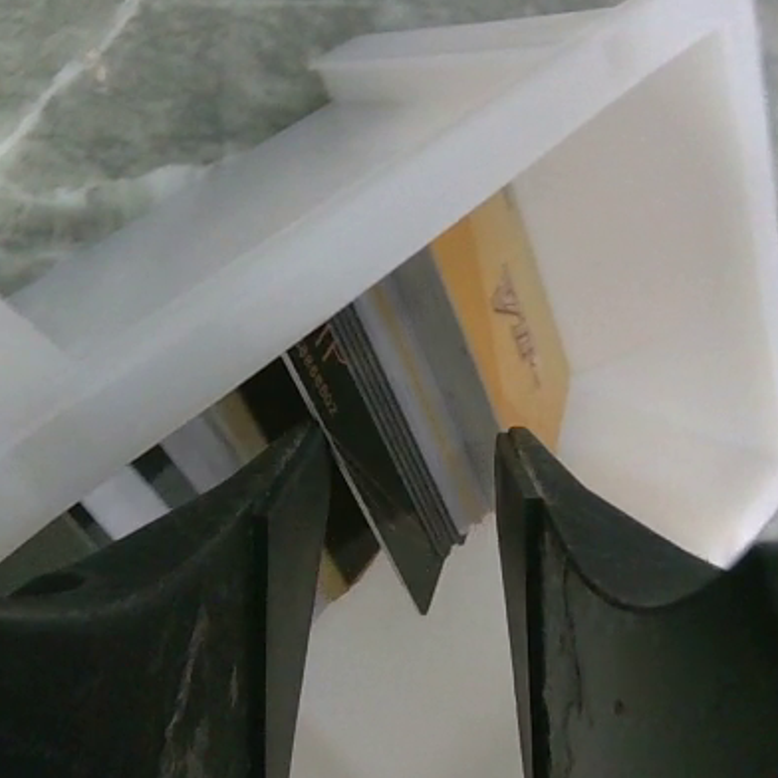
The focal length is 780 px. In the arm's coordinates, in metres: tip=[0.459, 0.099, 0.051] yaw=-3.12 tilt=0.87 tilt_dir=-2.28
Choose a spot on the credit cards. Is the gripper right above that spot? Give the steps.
Credit cards: at (427, 389)
Going straight down, the gripper lands at: (381, 410)
Gap right in the picture ~ 0.013 m
Gap up in the picture ~ 0.002 m
Picture right, in the arm's axes = (cos(yaw), sin(yaw)) = (cos(-3.12), sin(-3.12)) = (-1.000, -0.022)
Picture up, in the arm's axes = (-sin(yaw), cos(yaw)) = (0.022, -1.000)
Move = gap right * picture right + gap up * picture up = 0.013 * (-1.000, -0.022) + 0.002 * (0.022, -1.000) = (-0.013, -0.002) m
New position = tip + move = (0.459, 0.099) + (-0.013, -0.002) = (0.446, 0.097) m
Distance to move = sqrt((-0.013)**2 + (-0.002)**2) = 0.013 m
Lined up (within 0.02 m)? 0.013 < 0.02, so yes
